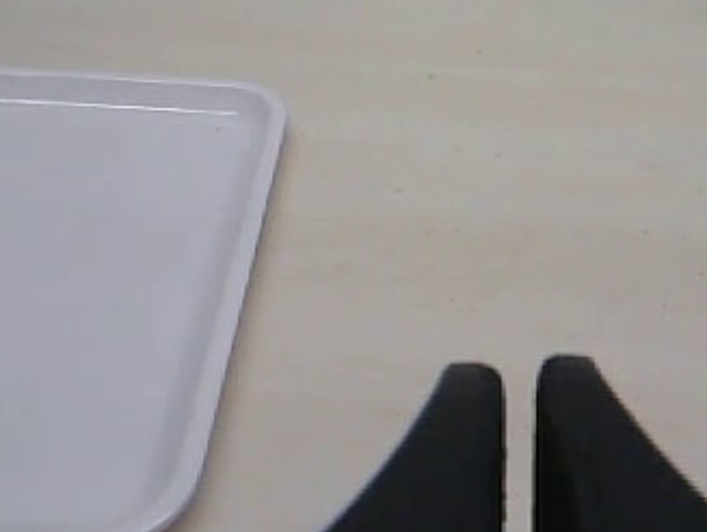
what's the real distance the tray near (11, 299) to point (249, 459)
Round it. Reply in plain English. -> Somewhere around 5 inches.
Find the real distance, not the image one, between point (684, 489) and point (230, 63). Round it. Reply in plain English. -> Straight line: 20 inches.
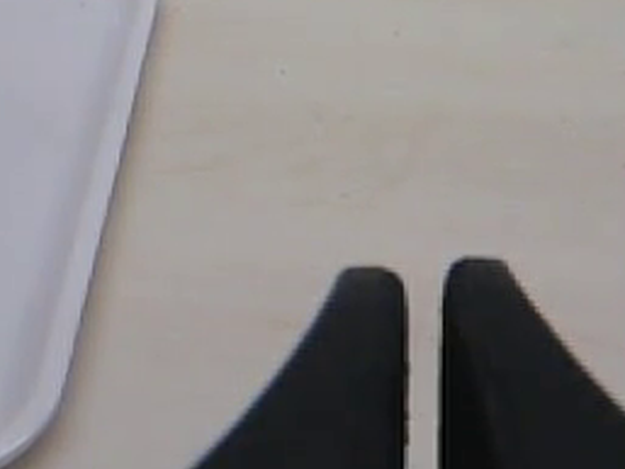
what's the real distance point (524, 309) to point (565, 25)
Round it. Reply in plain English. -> Somewhere around 17 inches.
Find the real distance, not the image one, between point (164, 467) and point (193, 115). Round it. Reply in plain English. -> Straight line: 6 inches.
